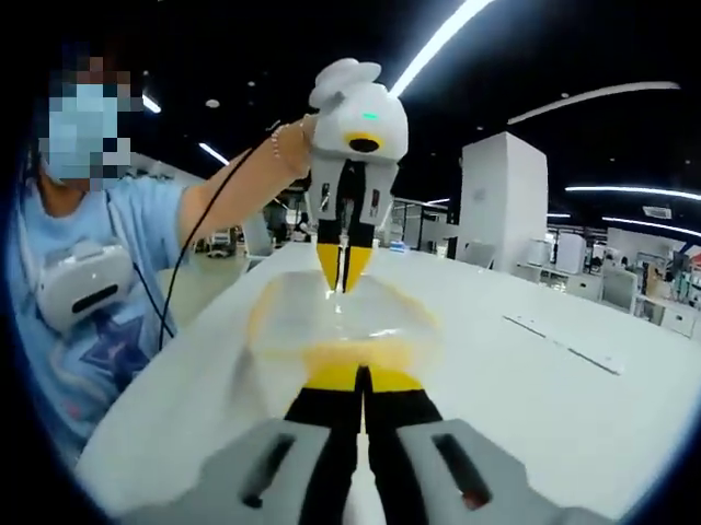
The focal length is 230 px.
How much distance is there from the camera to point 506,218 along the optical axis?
2.540 metres

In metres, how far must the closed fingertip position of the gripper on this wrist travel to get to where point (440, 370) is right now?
0.142

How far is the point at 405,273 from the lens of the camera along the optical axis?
0.840 metres

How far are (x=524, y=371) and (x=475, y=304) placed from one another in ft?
0.989

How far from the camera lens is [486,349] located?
27.7 cm

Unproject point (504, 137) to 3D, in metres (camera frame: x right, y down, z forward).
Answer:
(1.981, -1.821, 2.434)

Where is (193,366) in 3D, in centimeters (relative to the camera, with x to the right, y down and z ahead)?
(-17.2, 10.2, 16.8)

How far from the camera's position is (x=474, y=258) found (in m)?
1.864

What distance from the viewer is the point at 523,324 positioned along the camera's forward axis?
1.208 ft

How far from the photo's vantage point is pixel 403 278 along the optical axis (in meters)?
0.759

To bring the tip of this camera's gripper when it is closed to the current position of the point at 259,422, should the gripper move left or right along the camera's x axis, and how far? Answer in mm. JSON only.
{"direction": "left", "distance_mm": 89}

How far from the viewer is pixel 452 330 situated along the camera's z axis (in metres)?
0.342

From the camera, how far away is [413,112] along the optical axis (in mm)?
2839

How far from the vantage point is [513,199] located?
2.533 meters

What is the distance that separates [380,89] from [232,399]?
274 millimetres

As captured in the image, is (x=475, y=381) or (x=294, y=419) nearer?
(x=294, y=419)

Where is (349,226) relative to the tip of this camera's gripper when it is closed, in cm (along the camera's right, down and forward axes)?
(-2.4, -9.2, 8.7)

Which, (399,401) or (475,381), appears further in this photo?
(475,381)

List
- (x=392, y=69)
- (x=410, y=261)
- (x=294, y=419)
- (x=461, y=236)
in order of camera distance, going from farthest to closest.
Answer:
(x=461, y=236), (x=392, y=69), (x=410, y=261), (x=294, y=419)

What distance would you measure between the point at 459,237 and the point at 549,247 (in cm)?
164.0

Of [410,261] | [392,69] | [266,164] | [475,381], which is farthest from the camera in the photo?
[392,69]

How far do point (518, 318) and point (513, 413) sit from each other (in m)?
0.320

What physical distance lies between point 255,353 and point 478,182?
12.179ft

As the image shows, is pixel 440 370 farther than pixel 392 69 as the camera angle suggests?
No

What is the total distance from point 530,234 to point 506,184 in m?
0.827

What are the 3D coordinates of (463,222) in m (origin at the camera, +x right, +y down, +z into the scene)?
(1.631, -0.709, 3.480)

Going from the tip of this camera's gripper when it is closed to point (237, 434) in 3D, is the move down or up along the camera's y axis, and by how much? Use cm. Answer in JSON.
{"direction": "down", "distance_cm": 6.3}
